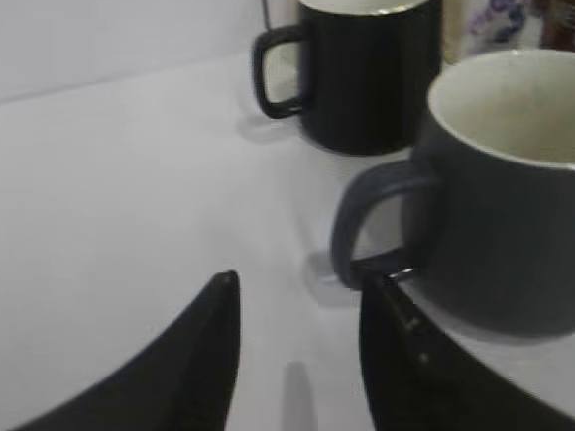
With fake shallow focus locked on the nearest part of the scene, which of the Nescafe bottle at (574, 24) or the gray cup would look crisper?
(A) the Nescafe bottle
(B) the gray cup
Answer: B
Would the gray cup survive a crop that discards everything to the left of the gripper?
(A) no
(B) yes
Answer: B
In the camera image, which way should you move to go from the gray cup toward the black mug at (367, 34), right or left?
(A) left
(B) right
Answer: A
If a pointer landed on the black mug when it was meant for the Nescafe bottle at (574, 24), which direction would correct it, left or right?
(A) right
(B) left
Answer: A
